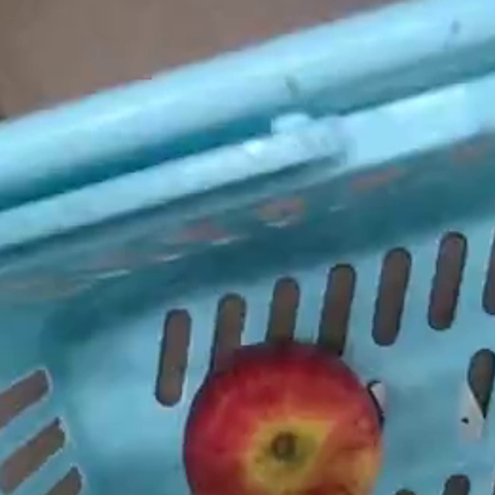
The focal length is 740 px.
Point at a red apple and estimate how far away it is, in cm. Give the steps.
Position in the image: (283, 433)
Edges: (184, 448), (380, 448)
Apparent size = 380 - 184 = 196 px
Real size ≈ 6.2 cm
Depth = focal length · real size / apparent size = 740 · 6.2 / 196 = 23.4 cm
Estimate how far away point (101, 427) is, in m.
0.287
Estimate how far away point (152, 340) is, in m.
0.284
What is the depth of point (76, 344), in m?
0.283
